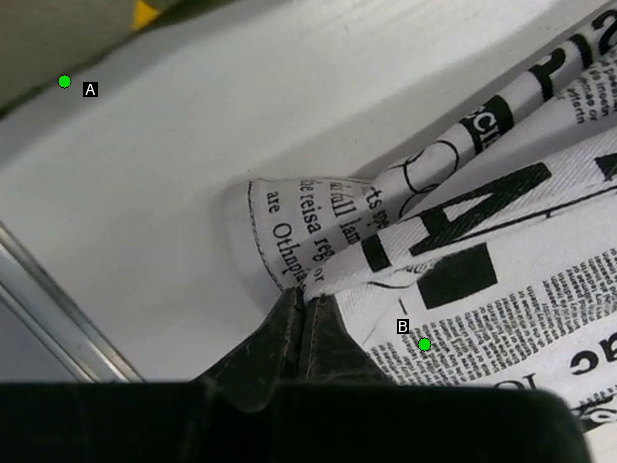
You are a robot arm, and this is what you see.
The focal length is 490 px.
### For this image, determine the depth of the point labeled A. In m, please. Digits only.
0.179

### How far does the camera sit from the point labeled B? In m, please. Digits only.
0.184

